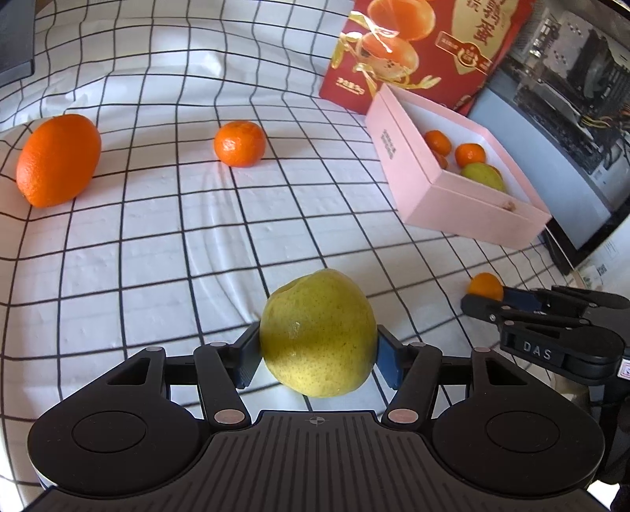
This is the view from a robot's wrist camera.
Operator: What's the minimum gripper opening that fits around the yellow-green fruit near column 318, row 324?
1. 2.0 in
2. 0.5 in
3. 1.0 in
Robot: 1
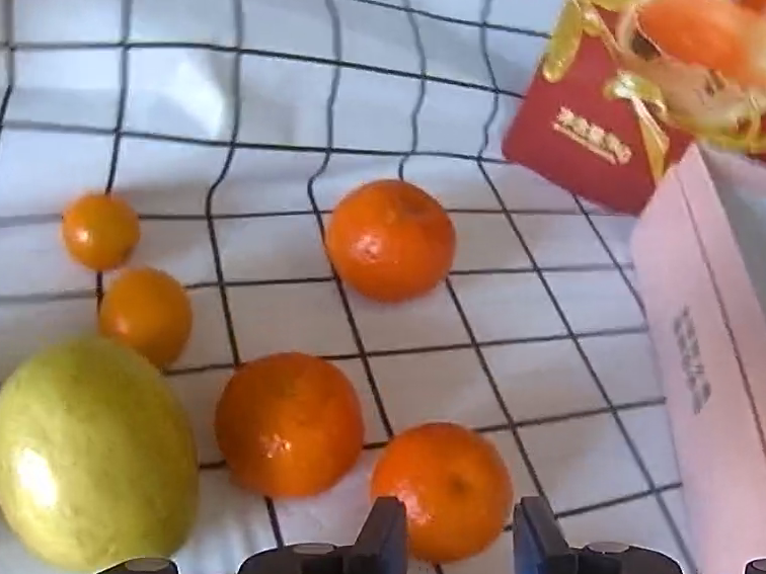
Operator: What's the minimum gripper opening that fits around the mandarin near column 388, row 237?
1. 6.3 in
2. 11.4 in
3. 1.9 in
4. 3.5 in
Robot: 3
